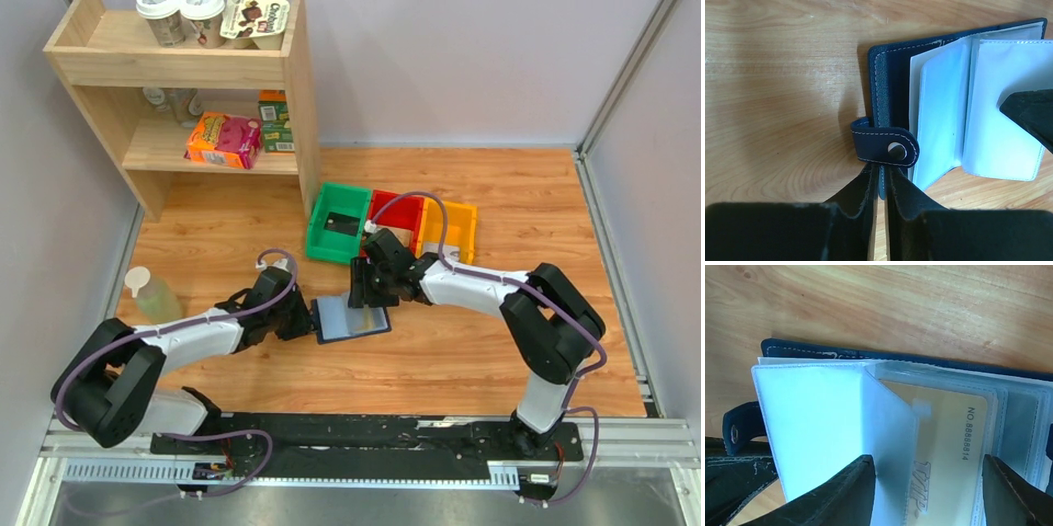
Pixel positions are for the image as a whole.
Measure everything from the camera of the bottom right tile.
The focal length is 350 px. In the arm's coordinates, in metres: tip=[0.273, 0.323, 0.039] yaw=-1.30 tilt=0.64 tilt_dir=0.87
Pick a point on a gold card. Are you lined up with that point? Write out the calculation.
Gold card: pixel (948, 434)
Where the gripper would land if lowered vertically: (913, 466)
Offset right in the picture ≈ 0.013 m
Offset up in the picture ≈ 0.013 m
Picture right, in the arm's axes = (cos(yaw), sin(yaw)) = (cos(-1.30), sin(-1.30)) = (0.267, -0.964)
Picture up, in the arm's axes = (-sin(yaw), cos(yaw)) = (0.964, 0.267)
Move = offset right × picture right + offset up × picture up = 0.013 × (0.267, -0.964) + 0.013 × (0.964, 0.267) = (0.016, -0.009) m
Target = tip + move = (0.273, 0.323) + (0.016, -0.009) = (0.289, 0.314) m
Length of the move = √(0.016² + (-0.009)²) = 0.018 m
Lined up (within 0.02 m)? 0.018 < 0.02, so yes
